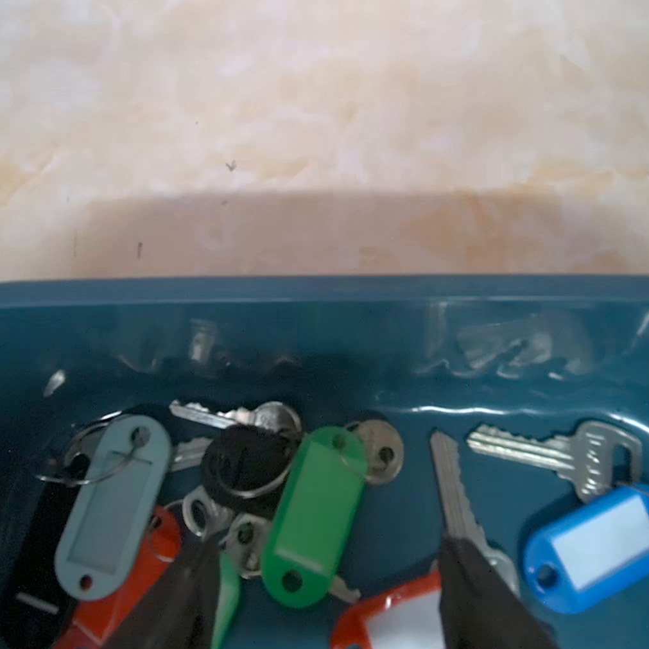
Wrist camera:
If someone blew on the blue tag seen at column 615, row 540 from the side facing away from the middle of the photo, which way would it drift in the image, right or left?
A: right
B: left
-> B: left
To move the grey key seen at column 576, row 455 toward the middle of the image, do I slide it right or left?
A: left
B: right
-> A: left
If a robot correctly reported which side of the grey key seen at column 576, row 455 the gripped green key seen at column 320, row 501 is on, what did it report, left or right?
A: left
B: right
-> A: left
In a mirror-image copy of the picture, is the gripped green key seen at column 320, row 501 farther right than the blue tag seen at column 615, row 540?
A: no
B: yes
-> B: yes
